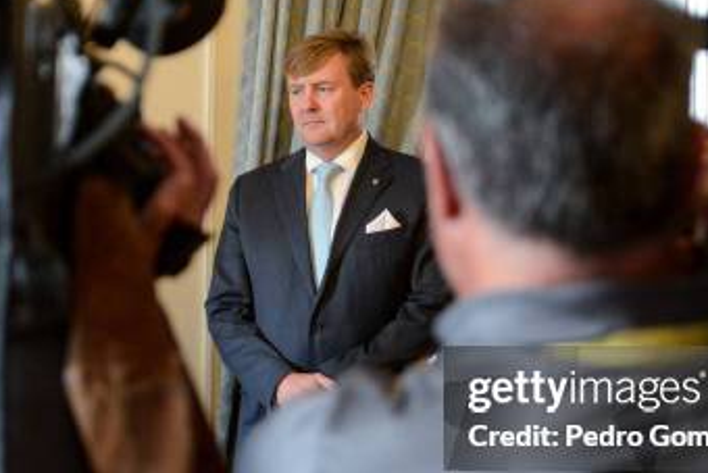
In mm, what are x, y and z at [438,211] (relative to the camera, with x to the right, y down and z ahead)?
(63, -19, 1222)

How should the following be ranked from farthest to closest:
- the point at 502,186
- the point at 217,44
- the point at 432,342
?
the point at 217,44 > the point at 432,342 > the point at 502,186

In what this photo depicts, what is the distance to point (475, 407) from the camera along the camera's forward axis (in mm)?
1217

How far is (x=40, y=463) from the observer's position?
1.34m

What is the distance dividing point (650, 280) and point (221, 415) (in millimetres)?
3356

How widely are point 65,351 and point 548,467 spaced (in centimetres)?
43

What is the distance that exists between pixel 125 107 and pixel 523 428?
41 centimetres

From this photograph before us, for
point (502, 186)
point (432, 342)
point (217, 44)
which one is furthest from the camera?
point (217, 44)

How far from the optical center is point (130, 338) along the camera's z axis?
135cm

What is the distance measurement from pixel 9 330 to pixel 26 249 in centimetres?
9

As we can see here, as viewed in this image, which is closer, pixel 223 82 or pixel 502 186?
pixel 502 186

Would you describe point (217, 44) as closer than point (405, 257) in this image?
No

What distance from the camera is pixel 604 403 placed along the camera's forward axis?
1.21 metres

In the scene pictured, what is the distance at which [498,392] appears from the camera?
123 centimetres

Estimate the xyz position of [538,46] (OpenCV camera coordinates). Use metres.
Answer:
(0.13, -0.13, 1.15)

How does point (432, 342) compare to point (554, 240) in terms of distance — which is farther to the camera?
point (432, 342)

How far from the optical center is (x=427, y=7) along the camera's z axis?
467 centimetres

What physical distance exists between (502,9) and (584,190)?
0.47 feet

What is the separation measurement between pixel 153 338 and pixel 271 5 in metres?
3.27

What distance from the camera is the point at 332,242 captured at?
3881mm

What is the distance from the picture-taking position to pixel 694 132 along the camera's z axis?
1.20m

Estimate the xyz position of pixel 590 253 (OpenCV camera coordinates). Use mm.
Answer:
(172, 12, 1185)

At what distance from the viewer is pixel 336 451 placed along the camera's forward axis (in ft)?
4.01
